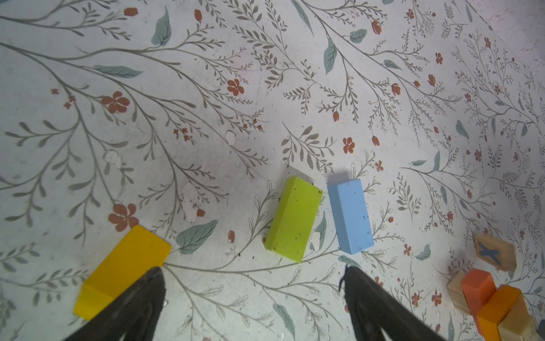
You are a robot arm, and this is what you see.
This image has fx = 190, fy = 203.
Input: If objects in the photo were listed from top to bottom, which of the lime-green wood block at (290, 230) or the yellow rectangular wood block at (455, 289) would come earlier?
Options: the lime-green wood block | the yellow rectangular wood block
Output: the lime-green wood block
Input: With left and right reversed by mistake, which of the lime-green wood block at (290, 230) or the yellow rectangular wood block at (455, 289) would be picked as 'the one on the left'?
Options: the lime-green wood block | the yellow rectangular wood block
Output: the yellow rectangular wood block
Input: Using column numbers that increase to the right, is the column of the yellow rectangular wood block at (455, 289) the bigger number compared with the lime-green wood block at (290, 230)?
Options: no | yes
Output: yes
